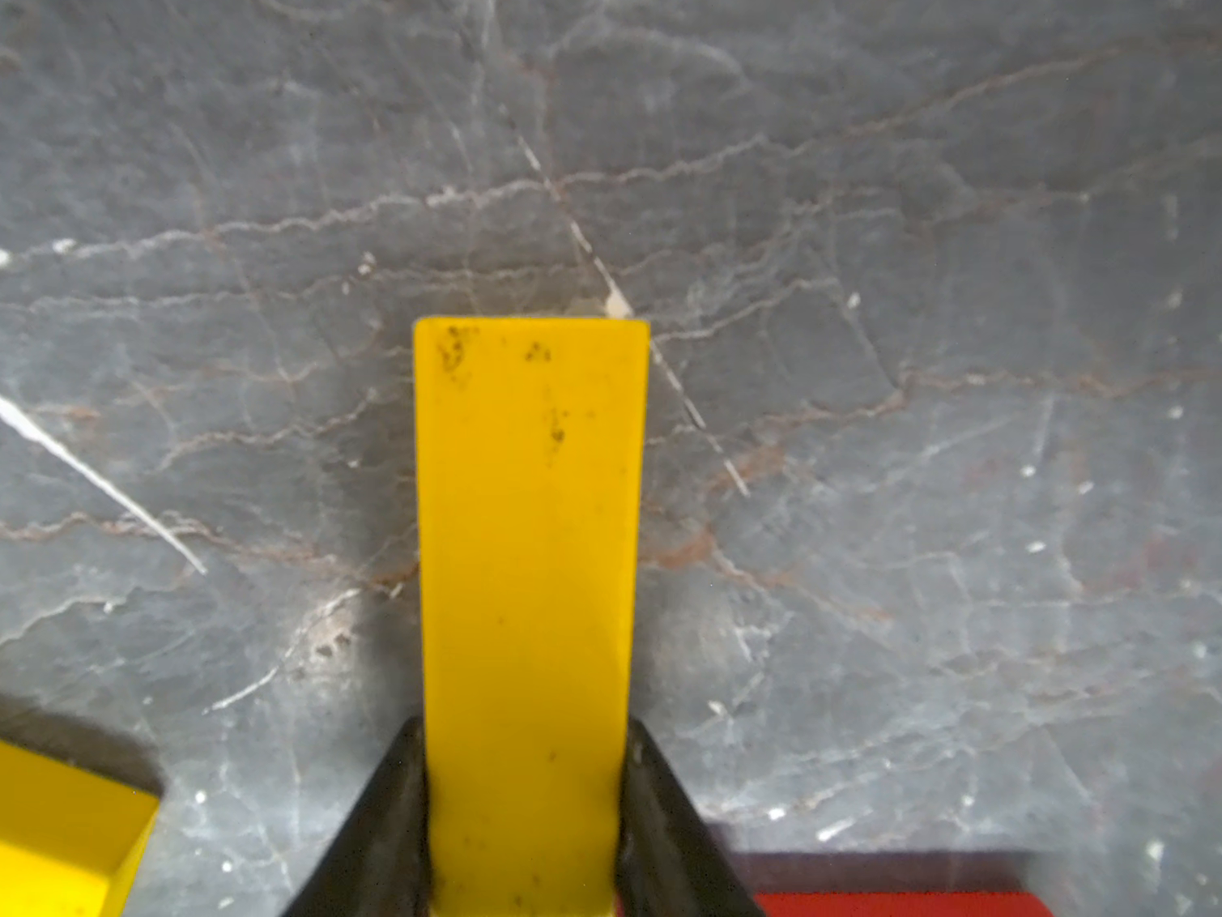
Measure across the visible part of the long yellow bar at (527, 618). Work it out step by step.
Actual span: about 2.8 cm
Edges: (423, 618), (632, 618)
Span in pixels = 632 - 423 = 209 px
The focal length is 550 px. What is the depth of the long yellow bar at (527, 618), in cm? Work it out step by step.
Distance = focal length * actual span / span in pixels = 550 * 2.8 / 209 = 7.4 cm
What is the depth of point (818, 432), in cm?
8.6
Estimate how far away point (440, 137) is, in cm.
7.5
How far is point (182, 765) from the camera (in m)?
0.093
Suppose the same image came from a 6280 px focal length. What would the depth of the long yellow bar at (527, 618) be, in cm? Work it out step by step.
Distance = focal length * actual span / span in pixels = 6280 * 2.8 / 209 = 84.1 cm
